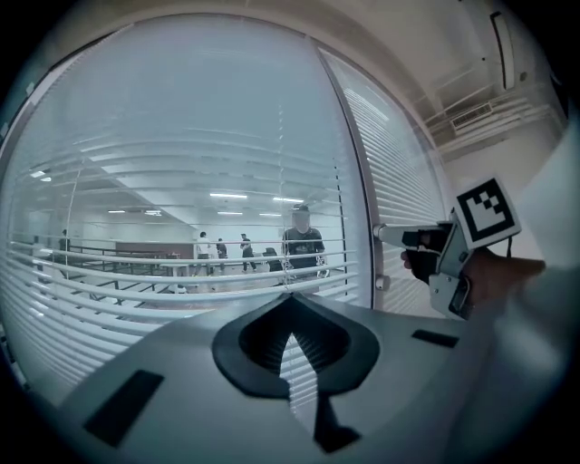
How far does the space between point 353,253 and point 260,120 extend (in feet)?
0.886

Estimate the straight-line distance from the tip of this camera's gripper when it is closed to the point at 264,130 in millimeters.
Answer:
228

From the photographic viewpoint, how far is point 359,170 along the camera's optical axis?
24.9 centimetres

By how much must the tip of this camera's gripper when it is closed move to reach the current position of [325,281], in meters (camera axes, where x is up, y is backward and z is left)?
(-0.023, -0.082, -0.043)

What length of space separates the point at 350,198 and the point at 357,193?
23 millimetres

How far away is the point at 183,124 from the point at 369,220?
0.341 meters

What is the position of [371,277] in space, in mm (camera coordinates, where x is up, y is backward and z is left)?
(-88, -225, -147)

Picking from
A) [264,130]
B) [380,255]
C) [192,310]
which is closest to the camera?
[192,310]

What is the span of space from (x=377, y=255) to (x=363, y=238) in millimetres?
45

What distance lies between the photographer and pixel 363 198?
242 millimetres

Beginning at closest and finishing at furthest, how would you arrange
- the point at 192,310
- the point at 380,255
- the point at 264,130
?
the point at 192,310 → the point at 264,130 → the point at 380,255

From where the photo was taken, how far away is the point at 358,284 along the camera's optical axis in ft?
0.708

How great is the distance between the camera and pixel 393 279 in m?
0.258

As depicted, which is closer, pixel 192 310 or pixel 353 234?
pixel 192 310

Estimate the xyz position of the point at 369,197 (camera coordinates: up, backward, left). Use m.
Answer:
(0.065, -0.242, -0.152)

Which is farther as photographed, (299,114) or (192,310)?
(299,114)

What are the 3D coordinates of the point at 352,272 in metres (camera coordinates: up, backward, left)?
(-0.071, -0.215, -0.102)

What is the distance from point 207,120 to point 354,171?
268mm

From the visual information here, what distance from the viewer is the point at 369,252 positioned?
23.1cm

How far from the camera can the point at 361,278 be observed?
0.219 metres

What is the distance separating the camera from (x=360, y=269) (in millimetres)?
221

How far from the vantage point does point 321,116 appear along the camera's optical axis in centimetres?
23.9

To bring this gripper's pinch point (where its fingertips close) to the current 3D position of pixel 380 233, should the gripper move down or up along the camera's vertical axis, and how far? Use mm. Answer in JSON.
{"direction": "up", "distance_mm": 48}

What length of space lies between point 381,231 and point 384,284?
10.4 centimetres

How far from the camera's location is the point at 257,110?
18.1cm

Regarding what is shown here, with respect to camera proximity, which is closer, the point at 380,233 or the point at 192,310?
the point at 192,310

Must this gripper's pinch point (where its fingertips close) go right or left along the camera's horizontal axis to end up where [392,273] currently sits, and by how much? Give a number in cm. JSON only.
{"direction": "right", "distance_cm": 22.0}
